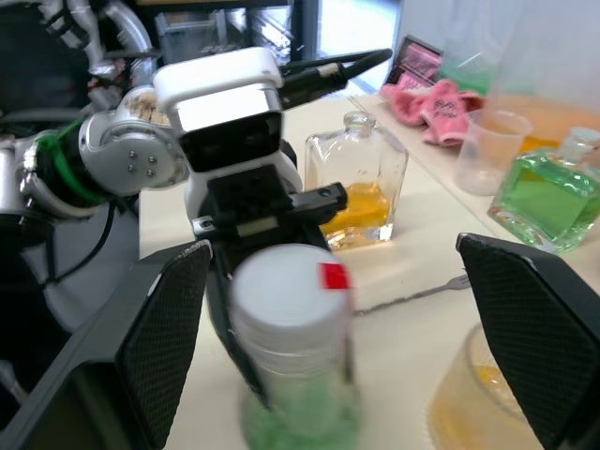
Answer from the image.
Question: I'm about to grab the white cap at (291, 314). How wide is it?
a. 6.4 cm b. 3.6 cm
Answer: b

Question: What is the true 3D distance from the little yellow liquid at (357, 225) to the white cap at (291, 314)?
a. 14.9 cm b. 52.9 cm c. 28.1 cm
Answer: c

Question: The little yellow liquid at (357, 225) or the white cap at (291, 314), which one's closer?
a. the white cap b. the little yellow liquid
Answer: a

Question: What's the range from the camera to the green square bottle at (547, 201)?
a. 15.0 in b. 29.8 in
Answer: a

